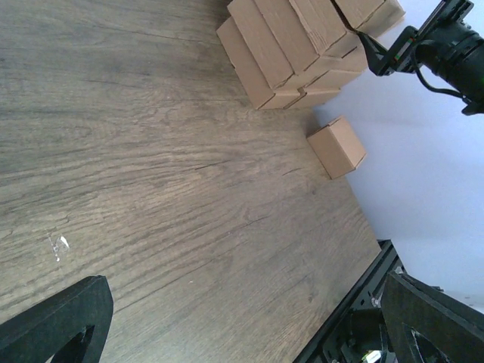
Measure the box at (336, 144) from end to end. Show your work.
Actual size ≈ 10.8 cm
Endpoints: (325, 127), (352, 170)
Apparent size = √((352 - 325)² + (170 - 127)²) = 51 px
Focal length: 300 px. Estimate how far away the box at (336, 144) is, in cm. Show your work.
Distance from the camera = focal length × actual size / apparent size = 300 × 10.8 / 51 = 63.5 cm
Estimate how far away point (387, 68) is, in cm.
42.8
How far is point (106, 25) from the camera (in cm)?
41.5
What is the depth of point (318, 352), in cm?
44.1
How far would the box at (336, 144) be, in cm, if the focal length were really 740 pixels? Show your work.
Distance from the camera = focal length × actual size / apparent size = 740 × 10.8 / 51 = 156.7 cm
